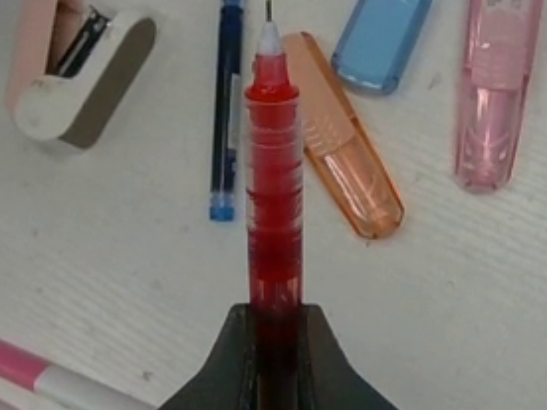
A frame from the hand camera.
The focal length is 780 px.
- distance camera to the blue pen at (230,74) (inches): 12.1
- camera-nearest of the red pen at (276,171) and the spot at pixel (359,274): red pen at (276,171)
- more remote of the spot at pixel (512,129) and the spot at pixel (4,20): spot at pixel (4,20)
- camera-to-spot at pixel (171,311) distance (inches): 12.2
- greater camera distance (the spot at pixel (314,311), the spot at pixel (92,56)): spot at pixel (92,56)
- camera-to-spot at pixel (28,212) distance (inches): 12.8
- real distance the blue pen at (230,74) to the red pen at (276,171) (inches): 7.4
